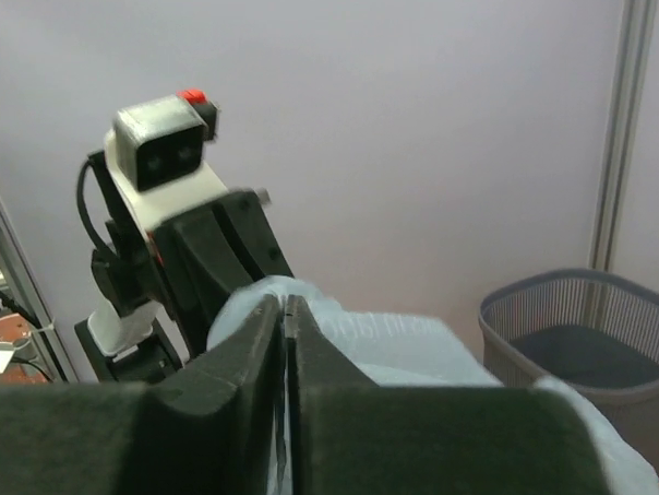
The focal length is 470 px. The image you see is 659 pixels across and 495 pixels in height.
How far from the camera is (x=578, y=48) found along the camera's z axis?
30.01 inches

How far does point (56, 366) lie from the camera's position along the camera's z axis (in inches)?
30.32

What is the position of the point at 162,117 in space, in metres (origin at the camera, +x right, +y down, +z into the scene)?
(-0.086, -0.066, 0.234)

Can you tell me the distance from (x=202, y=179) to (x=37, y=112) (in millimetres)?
499

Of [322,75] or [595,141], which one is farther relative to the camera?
[595,141]

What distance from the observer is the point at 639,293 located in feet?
2.305

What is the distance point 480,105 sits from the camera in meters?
0.765

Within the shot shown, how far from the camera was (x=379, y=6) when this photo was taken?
66.6 cm

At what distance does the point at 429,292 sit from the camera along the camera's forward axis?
89.8 centimetres

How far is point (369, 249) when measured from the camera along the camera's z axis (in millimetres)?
830

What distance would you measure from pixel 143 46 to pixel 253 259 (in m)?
0.504

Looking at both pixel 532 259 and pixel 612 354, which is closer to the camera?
pixel 612 354

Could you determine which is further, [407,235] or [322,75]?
[407,235]

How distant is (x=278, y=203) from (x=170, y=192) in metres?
0.498

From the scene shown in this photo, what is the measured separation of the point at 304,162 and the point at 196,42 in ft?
0.761

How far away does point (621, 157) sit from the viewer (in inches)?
33.06

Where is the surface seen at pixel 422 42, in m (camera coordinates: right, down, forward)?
(0.138, -0.305, 0.702)
